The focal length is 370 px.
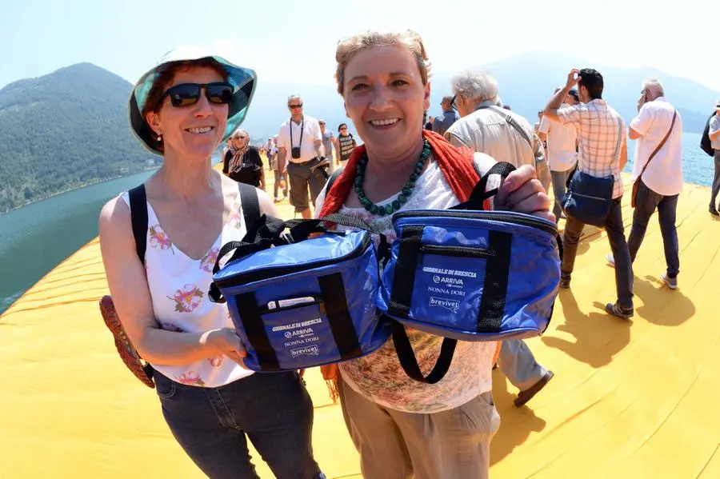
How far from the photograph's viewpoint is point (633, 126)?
3662 millimetres

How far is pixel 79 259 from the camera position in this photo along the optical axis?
6.11 metres

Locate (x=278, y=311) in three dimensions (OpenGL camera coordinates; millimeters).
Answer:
(-191, -169, -876)

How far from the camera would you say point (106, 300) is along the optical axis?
137cm

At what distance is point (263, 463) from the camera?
237 centimetres

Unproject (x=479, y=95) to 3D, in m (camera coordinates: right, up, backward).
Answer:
(0.90, 1.08, -2.80)

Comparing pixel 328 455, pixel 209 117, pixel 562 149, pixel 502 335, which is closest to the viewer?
pixel 502 335

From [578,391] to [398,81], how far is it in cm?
258

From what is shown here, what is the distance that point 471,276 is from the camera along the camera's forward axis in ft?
2.73

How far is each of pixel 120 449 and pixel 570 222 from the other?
4.13 m

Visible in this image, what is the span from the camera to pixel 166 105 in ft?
3.95

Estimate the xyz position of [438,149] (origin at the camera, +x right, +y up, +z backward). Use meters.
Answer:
(0.24, 0.28, -1.14)

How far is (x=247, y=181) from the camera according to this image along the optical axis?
4.80 meters

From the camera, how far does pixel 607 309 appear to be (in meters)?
3.41

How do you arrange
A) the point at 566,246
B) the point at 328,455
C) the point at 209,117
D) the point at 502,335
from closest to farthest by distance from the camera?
the point at 502,335 → the point at 209,117 → the point at 328,455 → the point at 566,246

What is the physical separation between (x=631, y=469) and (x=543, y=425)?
464 mm

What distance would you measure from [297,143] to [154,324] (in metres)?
5.02

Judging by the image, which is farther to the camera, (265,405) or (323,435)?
(323,435)

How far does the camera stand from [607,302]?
11.9 ft

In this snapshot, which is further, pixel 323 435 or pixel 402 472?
pixel 323 435

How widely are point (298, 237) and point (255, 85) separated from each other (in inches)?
33.0

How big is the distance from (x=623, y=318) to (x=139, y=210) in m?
3.83

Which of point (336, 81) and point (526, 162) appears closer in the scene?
point (336, 81)
